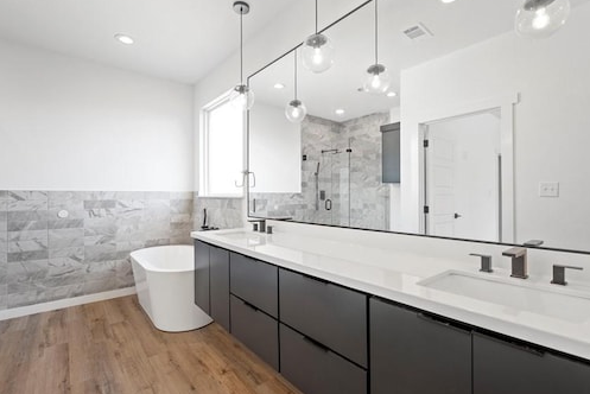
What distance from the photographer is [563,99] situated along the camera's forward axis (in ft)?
3.48

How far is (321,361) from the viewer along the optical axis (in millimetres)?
1311

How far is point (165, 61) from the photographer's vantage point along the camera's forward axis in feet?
11.2

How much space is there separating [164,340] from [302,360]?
5.35 feet

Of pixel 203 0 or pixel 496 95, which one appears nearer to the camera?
pixel 496 95

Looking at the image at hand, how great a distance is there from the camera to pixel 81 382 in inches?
75.9

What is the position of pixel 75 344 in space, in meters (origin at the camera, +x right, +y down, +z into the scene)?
(-1.83, 1.23, 2.44)

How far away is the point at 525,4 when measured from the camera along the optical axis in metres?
1.05

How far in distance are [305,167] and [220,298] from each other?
1.20 metres

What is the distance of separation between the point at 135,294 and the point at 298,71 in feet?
10.9

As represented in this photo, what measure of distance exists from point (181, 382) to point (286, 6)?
2.90 meters

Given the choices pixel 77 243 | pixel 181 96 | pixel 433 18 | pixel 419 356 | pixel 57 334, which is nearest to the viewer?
pixel 419 356

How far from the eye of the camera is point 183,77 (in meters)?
3.88

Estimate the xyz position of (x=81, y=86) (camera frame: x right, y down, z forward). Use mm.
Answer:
(-2471, -1285, 3400)

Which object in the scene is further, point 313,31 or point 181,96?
point 181,96

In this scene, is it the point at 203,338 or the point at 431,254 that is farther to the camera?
the point at 203,338

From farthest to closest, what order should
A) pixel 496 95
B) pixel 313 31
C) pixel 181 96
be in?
pixel 181 96 > pixel 313 31 > pixel 496 95

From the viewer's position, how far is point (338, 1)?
1.92 m

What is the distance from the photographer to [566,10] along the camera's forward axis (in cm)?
98

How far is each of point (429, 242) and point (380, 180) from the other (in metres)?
0.46

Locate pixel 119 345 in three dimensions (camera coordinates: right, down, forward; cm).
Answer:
(-144, 123, 240)

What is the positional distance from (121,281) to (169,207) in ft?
3.55

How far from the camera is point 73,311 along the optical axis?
3.17 metres
